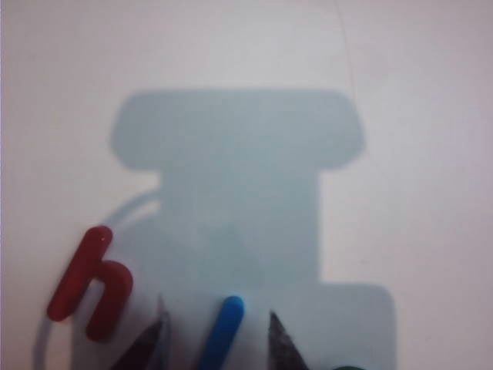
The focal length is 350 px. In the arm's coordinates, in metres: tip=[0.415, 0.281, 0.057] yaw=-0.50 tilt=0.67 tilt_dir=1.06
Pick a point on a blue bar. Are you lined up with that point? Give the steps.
Blue bar: pixel (222, 332)
Spot straight below the gripper: (222, 309)
Gap right in the image ~ 0.000 m
Gap up in the image ~ -0.007 m
Image right, in the arm's axes = (cos(yaw), sin(yaw)) = (cos(-0.50), sin(-0.50)) = (0.878, -0.479)
Image up, in the arm's axes = (-sin(yaw), cos(yaw)) = (0.479, 0.878)
Move = gap right * image right + gap up * image up = 0.000 * (0.878, -0.479) + (-0.007) * (0.479, 0.878) = (-0.003, -0.006) m
New position = tip + move = (0.415, 0.281) + (-0.003, -0.006) = (0.412, 0.275) m
Length of the move = sqrt((-0.003)**2 + (-0.006)**2) = 0.007 m
Lined up (within 0.02 m)? 0.007 < 0.02, so yes
